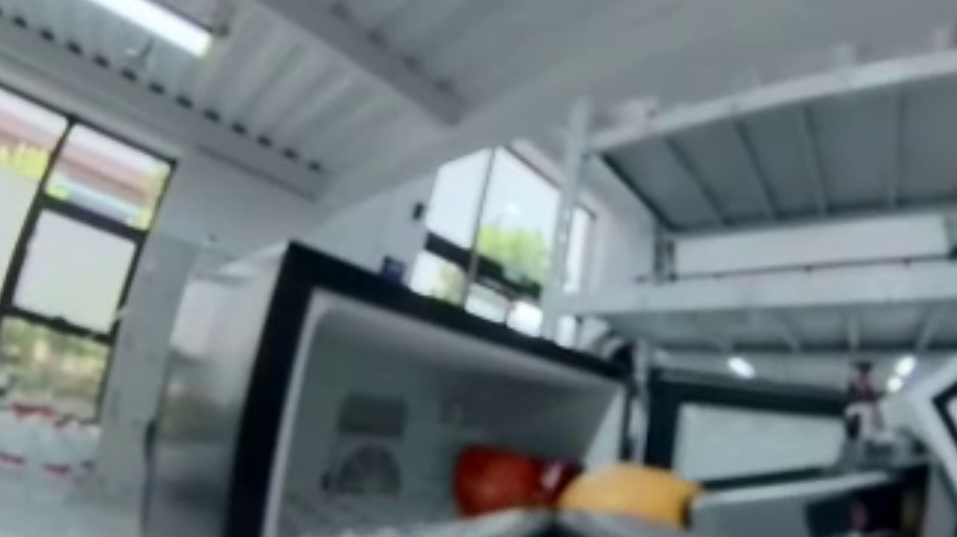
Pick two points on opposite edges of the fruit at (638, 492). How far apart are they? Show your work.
Real size ≈ 6.4 cm
Opposite edges: (570, 483), (694, 501)
Size in the image = √((694 − 570)² + (501 − 483)²) = 125 px
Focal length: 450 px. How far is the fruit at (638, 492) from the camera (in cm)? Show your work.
Distance = focal length × real size / size in the image = 450 × 6.4 / 125 = 23.0 cm
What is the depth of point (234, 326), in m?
0.250
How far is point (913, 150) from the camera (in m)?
0.889
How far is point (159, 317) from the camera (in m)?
2.589
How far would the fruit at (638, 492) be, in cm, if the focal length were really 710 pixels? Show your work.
Distance = focal length × real size / size in the image = 710 × 6.4 / 125 = 36.4 cm
